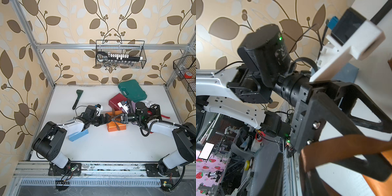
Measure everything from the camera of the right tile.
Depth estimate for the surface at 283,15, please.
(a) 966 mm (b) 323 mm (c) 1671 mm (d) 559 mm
d
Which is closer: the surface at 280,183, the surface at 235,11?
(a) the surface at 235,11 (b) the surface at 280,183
b
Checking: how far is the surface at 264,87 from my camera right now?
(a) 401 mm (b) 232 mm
b
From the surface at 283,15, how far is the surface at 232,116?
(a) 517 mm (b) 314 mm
a
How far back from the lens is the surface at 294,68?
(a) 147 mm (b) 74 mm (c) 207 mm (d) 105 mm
c
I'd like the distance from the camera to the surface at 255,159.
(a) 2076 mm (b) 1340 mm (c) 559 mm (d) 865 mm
d
